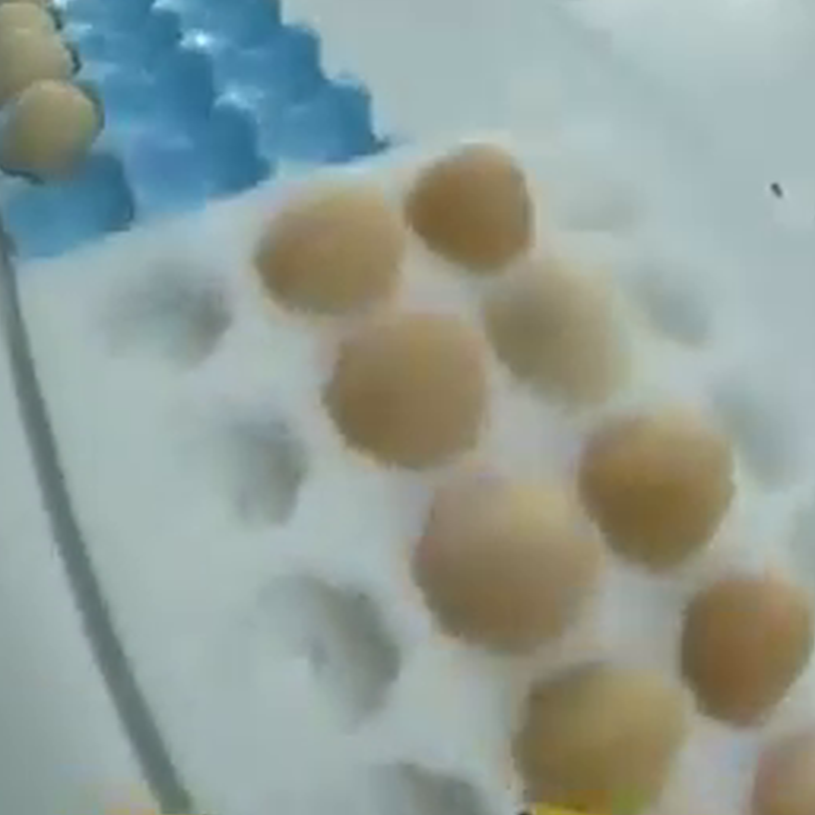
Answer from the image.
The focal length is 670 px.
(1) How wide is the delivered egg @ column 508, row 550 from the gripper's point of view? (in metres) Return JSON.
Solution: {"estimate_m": 0.043}
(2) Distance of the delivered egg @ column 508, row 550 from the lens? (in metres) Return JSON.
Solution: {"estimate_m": 0.150}
